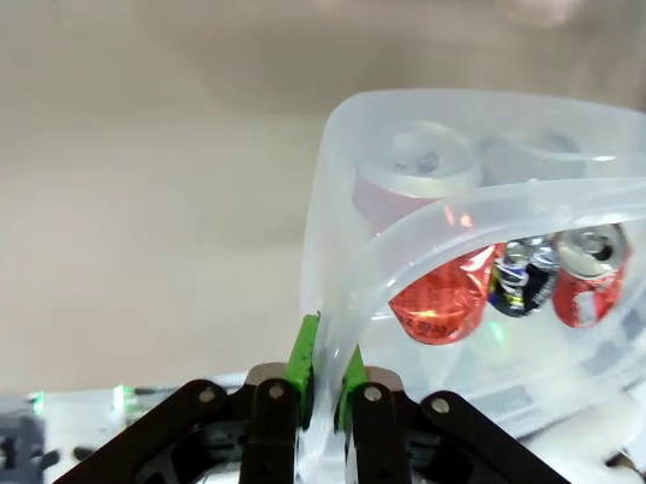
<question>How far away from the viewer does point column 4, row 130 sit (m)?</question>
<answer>approx. 0.234 m</answer>
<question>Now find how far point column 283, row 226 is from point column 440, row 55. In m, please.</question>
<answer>approx. 0.186 m</answer>
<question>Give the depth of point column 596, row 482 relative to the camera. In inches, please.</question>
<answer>approx. 22.2 in</answer>
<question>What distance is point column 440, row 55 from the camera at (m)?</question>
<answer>approx. 0.294 m</answer>
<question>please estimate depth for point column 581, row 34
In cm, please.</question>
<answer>approx. 30.7 cm</answer>
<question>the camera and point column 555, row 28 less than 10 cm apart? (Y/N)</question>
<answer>N</answer>
